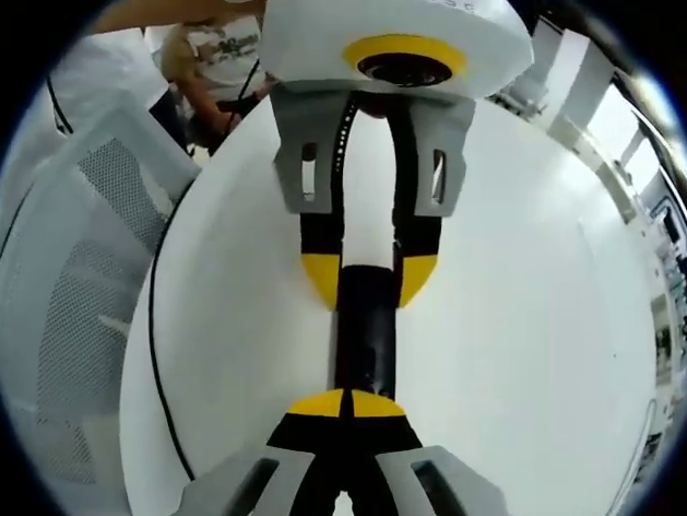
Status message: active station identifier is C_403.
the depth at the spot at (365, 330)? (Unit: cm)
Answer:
13.6
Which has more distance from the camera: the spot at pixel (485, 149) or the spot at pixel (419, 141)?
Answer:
spot at pixel (485, 149)
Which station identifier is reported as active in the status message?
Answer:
The active station identifier is C_403.
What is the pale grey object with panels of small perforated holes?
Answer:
A mesh basket or chair
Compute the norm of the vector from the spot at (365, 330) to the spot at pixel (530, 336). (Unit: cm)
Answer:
16.3
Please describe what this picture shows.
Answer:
The picture shows a wide-angle view of two grippers with yellow-tipped fingers at a black cylindrical object above a white surface, with a person partly visible in the background.
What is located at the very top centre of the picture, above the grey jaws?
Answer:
It is a white device body with a yellow ring around a dark round centre, apparently part of another gripper.
